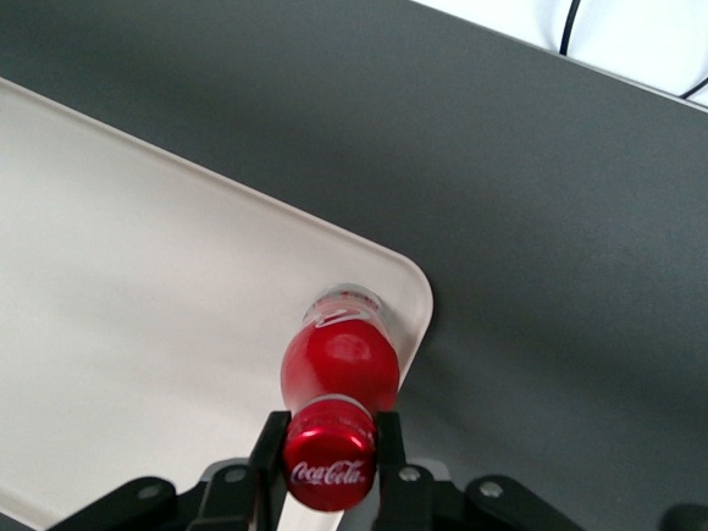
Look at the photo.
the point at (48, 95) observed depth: 345mm.
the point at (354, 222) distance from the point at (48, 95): 244mm.
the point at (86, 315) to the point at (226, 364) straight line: 106mm.
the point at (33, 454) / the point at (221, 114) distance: 273mm.
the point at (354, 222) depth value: 327mm.
